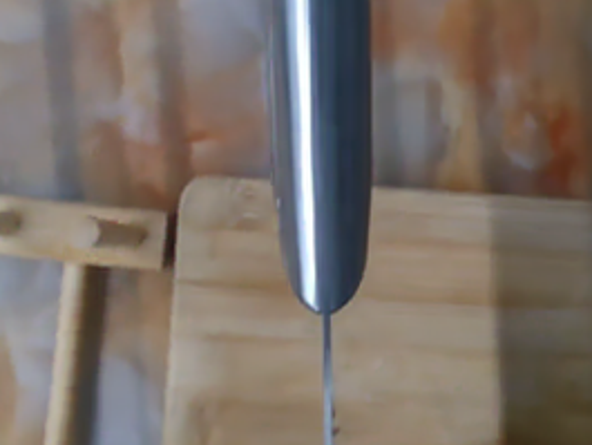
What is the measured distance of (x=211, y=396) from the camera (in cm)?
36.2

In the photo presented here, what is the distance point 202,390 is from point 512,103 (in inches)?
6.23

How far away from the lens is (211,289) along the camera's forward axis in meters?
0.362

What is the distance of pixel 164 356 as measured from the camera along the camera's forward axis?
37.8 cm

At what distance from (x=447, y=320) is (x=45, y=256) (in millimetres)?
147

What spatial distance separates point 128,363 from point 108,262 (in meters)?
0.039

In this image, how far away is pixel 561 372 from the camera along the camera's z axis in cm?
36.6

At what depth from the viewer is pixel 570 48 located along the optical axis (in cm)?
38.3

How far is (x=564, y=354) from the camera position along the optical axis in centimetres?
36.6

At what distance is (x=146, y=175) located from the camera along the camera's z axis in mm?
377

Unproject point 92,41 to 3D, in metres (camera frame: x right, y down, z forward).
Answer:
(-0.075, -0.067, 0.378)

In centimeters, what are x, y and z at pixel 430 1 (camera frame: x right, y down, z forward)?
(5.1, -8.4, 38.2)

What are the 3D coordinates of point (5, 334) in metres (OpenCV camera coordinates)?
(-0.106, 0.041, 0.376)

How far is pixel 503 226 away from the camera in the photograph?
36.6 cm

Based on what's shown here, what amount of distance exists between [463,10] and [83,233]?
0.164 m

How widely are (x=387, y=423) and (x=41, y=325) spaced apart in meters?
0.132

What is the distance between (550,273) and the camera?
0.366 metres

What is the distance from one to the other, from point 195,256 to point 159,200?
0.096 ft
